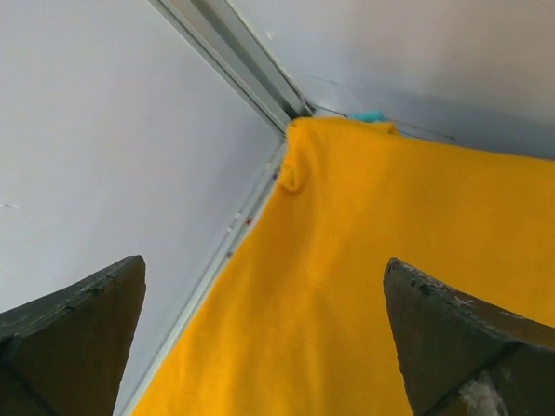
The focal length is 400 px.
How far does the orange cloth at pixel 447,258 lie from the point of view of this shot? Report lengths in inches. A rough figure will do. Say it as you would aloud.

Nine inches

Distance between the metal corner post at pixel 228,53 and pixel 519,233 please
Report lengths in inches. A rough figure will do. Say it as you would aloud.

Nine inches

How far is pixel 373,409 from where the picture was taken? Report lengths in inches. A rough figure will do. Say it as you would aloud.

Eight inches

